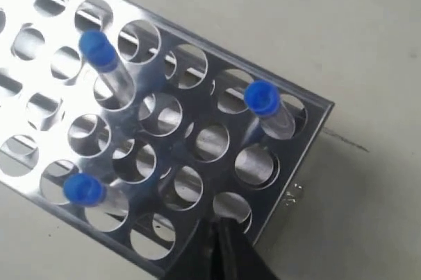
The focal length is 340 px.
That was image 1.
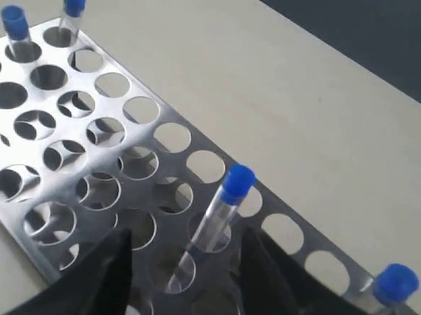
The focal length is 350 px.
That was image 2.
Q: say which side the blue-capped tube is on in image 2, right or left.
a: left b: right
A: b: right
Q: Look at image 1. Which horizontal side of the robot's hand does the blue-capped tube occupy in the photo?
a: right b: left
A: b: left
